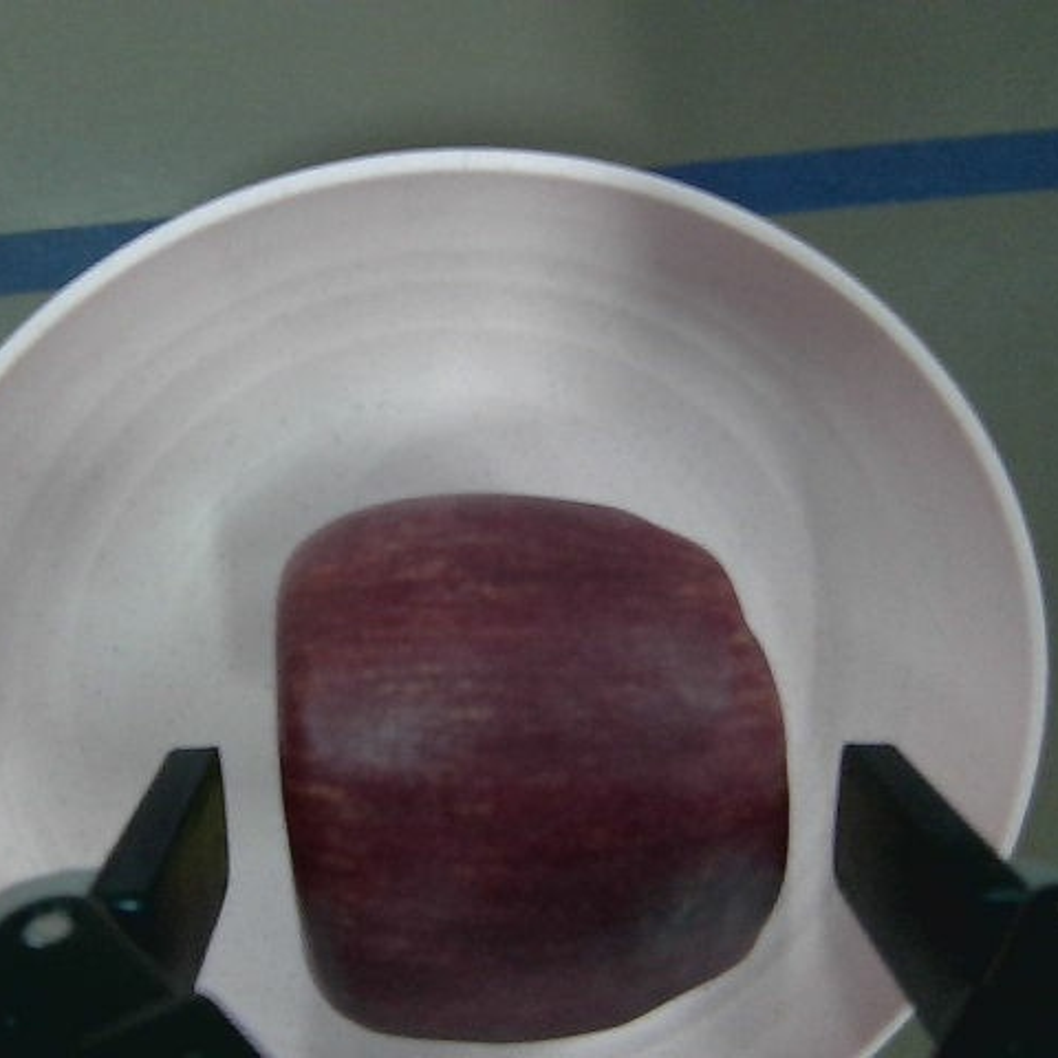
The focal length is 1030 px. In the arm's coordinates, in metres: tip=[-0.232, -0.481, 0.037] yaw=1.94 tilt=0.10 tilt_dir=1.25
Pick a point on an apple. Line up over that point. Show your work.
Apple: pixel (536, 783)
Where the gripper would land: (528, 775)
Gap right in the picture ~ -0.004 m
Gap up in the picture ~ 0.021 m
Picture right, in the arm's axes = (cos(yaw), sin(yaw)) = (cos(1.94), sin(1.94)) = (-0.361, 0.933)
Picture up, in the arm's axes = (-sin(yaw), cos(yaw)) = (-0.933, -0.361)
Move = gap right * picture right + gap up * picture up = -0.004 * (-0.361, 0.933) + 0.021 * (-0.933, -0.361) = (-0.018, -0.011) m
Goal = tip + move = (-0.232, -0.481) + (-0.018, -0.011) = (-0.250, -0.492) m
Length of the move = sqrt((-0.018)**2 + (-0.011)**2) = 0.021 m
Lined up already (within 0.02 m)? 0.021 >= 0.02, so no
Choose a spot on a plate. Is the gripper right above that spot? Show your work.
Plate: pixel (360, 331)
Where the gripper would land: (528, 775)
Gap right in the picture ~ -0.024 m
Gap up in the picture ~ 0.066 m
Picture right, in the arm's axes = (cos(yaw), sin(yaw)) = (cos(1.94), sin(1.94)) = (-0.361, 0.933)
Picture up, in the arm's axes = (-sin(yaw), cos(yaw)) = (-0.933, -0.361)
Move = gap right * picture right + gap up * picture up = -0.024 * (-0.361, 0.933) + 0.066 * (-0.933, -0.361) = (-0.053, -0.046) m
Goal = tip + move = (-0.232, -0.481) + (-0.053, -0.046) = (-0.285, -0.527) m
Length of the move = sqrt((-0.053)**2 + (-0.046)**2) = 0.070 m
Lined up (within 0.02 m)? 0.070 >= 0.02, so no
